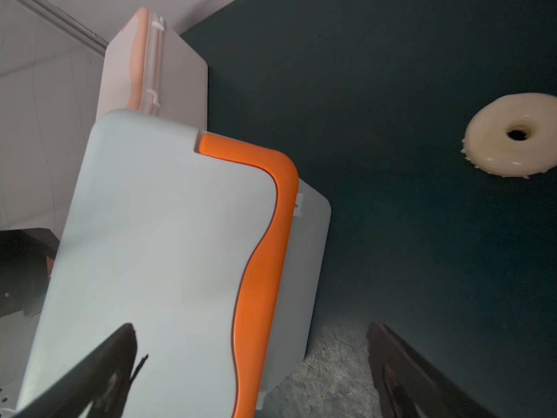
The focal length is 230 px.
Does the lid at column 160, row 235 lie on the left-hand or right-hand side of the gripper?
left
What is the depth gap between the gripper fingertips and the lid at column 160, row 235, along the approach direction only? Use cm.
about 8.2 centimeters
